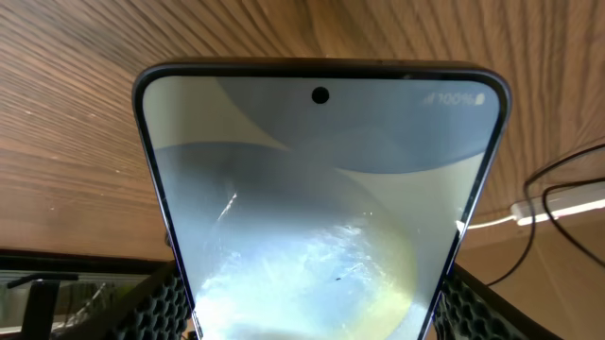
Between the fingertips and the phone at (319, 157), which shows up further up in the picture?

The phone at (319, 157).

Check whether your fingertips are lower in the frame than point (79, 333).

No.

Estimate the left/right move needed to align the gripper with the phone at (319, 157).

Right 0.2 inches.

